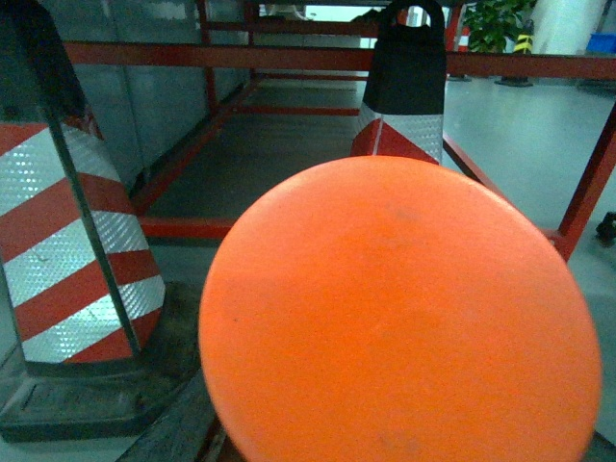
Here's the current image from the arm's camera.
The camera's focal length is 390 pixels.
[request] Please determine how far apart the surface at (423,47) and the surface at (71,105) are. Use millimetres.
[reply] 489 millimetres
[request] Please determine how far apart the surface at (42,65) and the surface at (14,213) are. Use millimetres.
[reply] 202 millimetres
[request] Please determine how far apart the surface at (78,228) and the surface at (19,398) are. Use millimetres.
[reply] 331 millimetres
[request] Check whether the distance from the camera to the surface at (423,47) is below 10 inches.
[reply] no
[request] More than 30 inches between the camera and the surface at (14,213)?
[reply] no
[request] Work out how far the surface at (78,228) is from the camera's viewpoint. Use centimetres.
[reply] 55.6 centimetres
